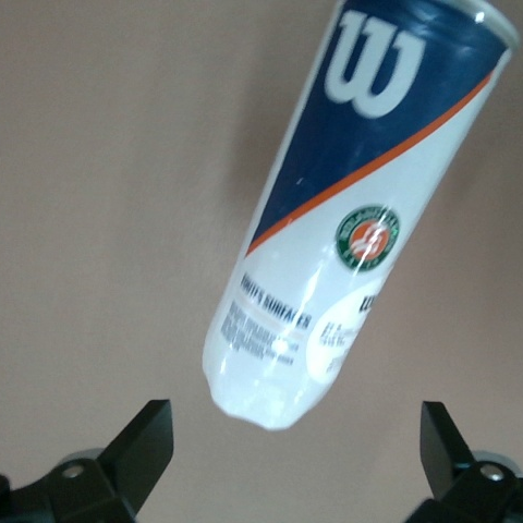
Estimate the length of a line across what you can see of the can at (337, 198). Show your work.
Physical span ≈ 6.5 cm
Edge pixels: (274, 163), (407, 236)
Span in pixels = √((407 - 274)² + (236 - 163)²) = 152 px
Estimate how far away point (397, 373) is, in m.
0.283
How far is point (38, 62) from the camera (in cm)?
21.5
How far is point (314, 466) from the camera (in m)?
0.315
